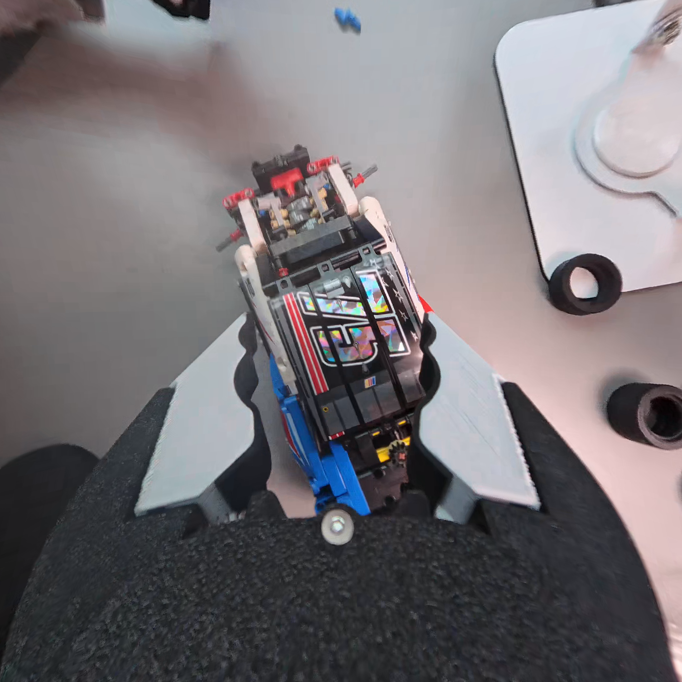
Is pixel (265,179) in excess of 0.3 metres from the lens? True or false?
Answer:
False
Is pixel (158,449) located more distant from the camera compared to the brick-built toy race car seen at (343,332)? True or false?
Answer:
False
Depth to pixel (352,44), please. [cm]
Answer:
23.8 centimetres, roughly.
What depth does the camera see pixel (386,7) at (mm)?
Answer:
239 millimetres, roughly.
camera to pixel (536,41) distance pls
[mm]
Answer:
Close to 231 millimetres.
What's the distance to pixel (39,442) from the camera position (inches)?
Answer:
It's about 8.6 inches away.
